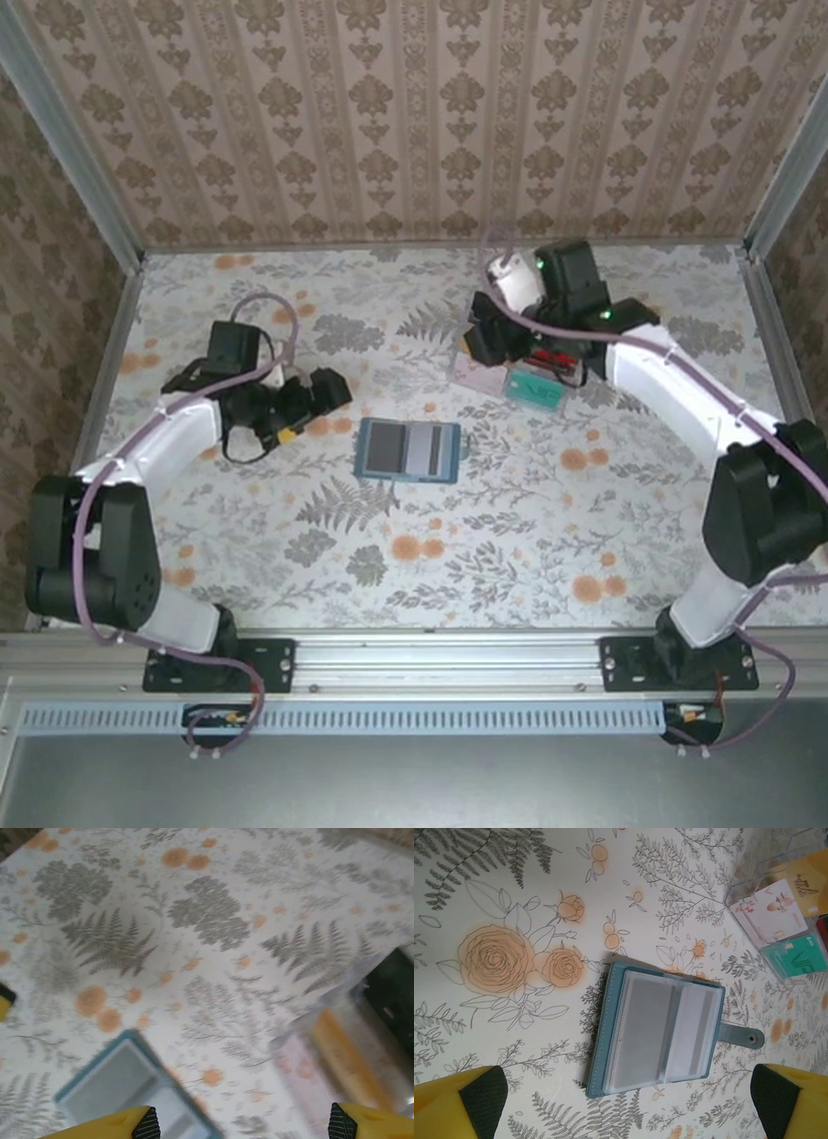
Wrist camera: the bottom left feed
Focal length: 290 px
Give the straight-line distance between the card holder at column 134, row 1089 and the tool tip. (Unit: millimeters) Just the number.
226
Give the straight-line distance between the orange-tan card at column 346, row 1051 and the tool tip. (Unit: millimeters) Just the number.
145
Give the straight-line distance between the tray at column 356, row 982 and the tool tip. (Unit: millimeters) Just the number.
160
